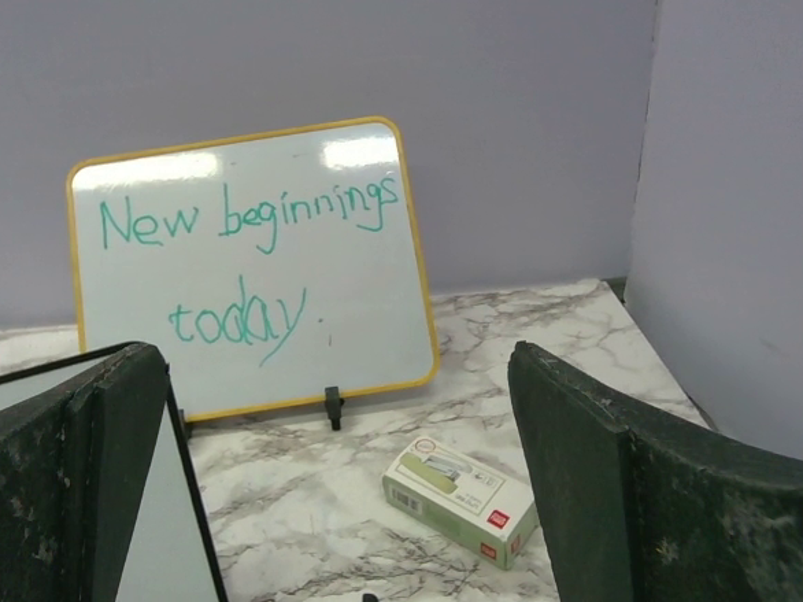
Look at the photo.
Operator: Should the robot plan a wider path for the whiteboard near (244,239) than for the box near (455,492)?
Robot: yes
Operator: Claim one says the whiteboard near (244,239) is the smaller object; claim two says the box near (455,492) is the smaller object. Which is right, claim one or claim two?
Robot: claim two
